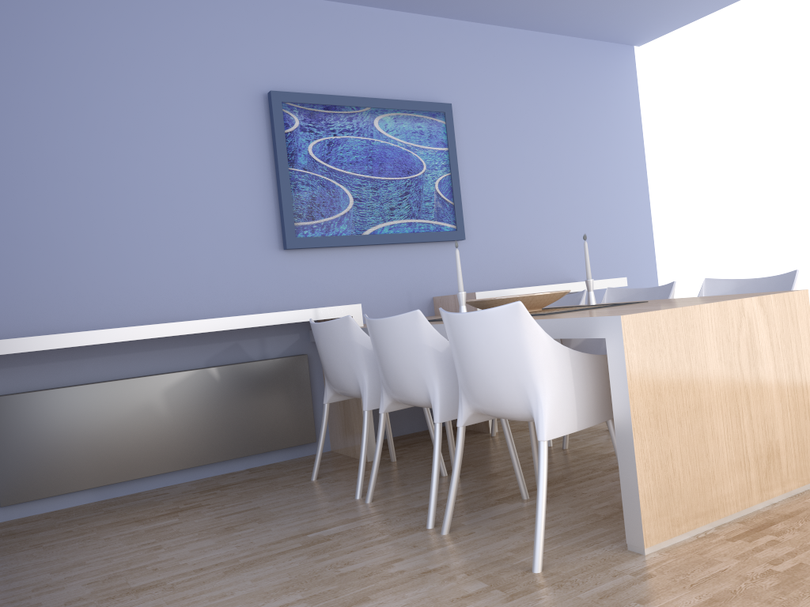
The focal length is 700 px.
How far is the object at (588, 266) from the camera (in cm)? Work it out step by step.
Opposite edges: (583, 234), (592, 305)
Actual span: about 34.0 cm
Span in pixels = sqrt((592 - 583)^2 + (305 - 234)^2) = 72 px
Distance from the camera = focal length * actual span / span in pixels = 700 * 34.0 / 72 = 330.6 cm
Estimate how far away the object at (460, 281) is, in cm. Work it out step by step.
Opposite edges: (457, 241), (461, 312)
Actual span: about 30.1 cm
Span in pixels = sqrt((461 - 457)^2 + (312 - 241)^2) = 71 px
Distance from the camera = focal length * actual span / span in pixels = 700 * 30.1 / 71 = 296.8 cm
